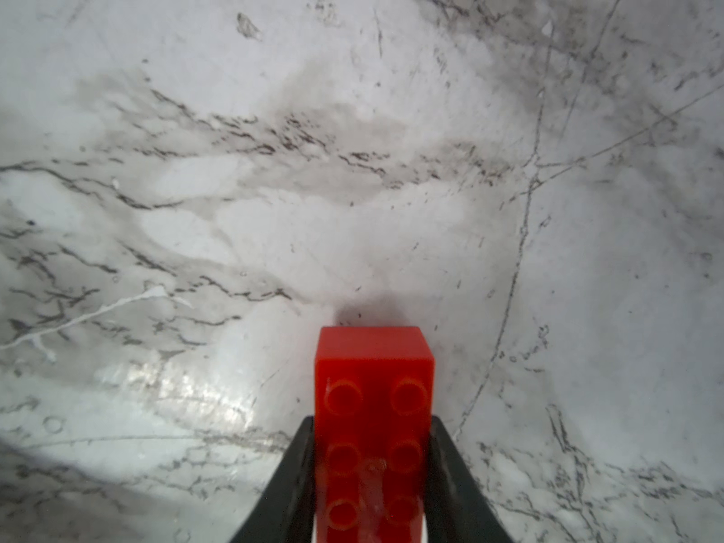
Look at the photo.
The vector from the spot at 293,256 to the long red brick at 374,362 has a length of 4.0 cm.
In camera coordinates, the spot at 468,297 has a depth of 10.4 cm.
Measured in 3D, the distance from the spot at 203,365 to the spot at 616,377 is 14.9 cm.
